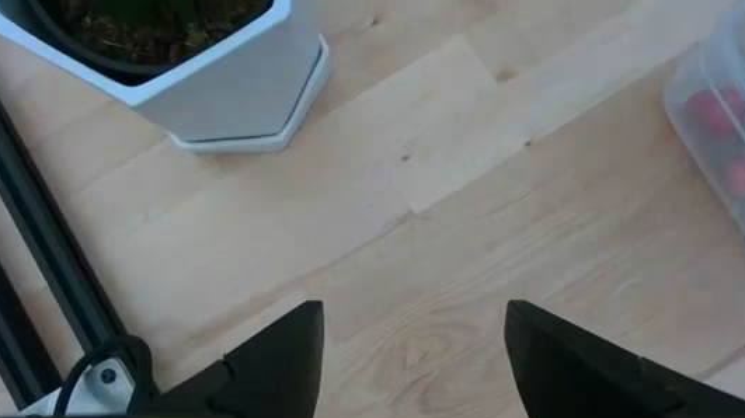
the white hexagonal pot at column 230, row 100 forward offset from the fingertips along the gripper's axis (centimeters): 14
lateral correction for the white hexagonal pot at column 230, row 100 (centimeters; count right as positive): -8
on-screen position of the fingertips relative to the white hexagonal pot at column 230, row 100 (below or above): below
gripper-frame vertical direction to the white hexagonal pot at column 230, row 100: up
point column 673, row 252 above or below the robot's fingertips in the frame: above
